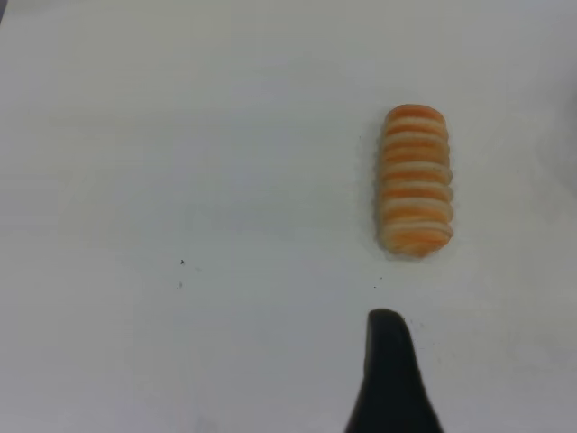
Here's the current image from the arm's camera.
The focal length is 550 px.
The camera sees the bread @ [415, 180] at a depth of 47.2 cm.
The breadth of the bread @ [415, 180] is about 6.4 cm.
